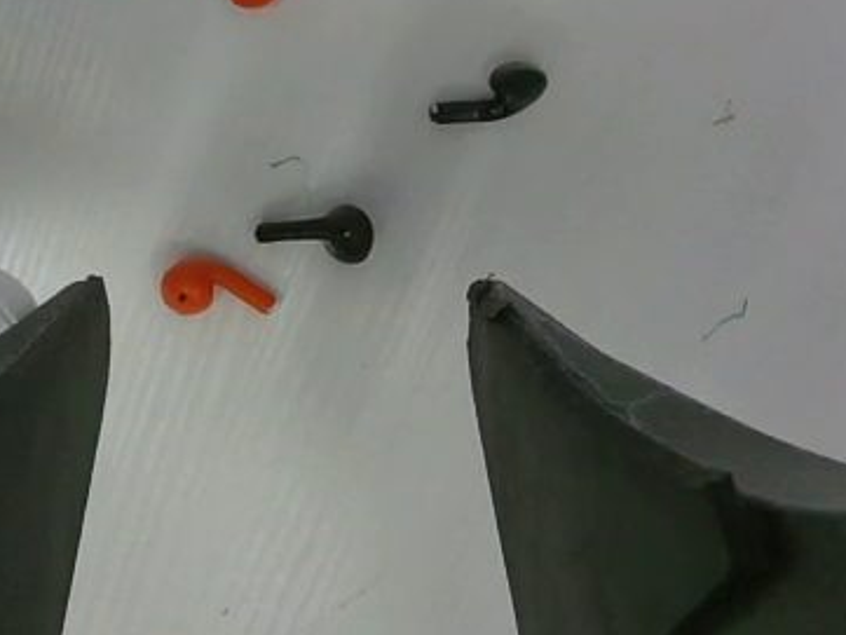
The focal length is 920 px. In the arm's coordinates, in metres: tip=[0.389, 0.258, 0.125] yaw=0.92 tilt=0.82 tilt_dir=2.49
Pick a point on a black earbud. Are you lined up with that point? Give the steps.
Black earbud: at (516, 85)
Spot straight below the gripper: (289, 230)
Offset right in the picture ≈ 0.062 m
Offset up in the picture ≈ 0.039 m
Picture right, in the arm's axes = (cos(yaw), sin(yaw)) = (cos(0.92), sin(0.92)) = (0.606, 0.796)
Picture up, in the arm's axes = (-sin(yaw), cos(yaw)) = (-0.796, 0.606)
Move = offset right × picture right + offset up × picture up = 0.062 × (0.606, 0.796) + 0.039 × (-0.796, 0.606) = (0.007, 0.073) m
Target = tip + move = (0.389, 0.258) + (0.007, 0.073) = (0.396, 0.331) m
Length of the move = √(0.007² + 0.073²) = 0.073 m
Lined up (within 0.02 m)? 0.073 ≥ 0.02, so no
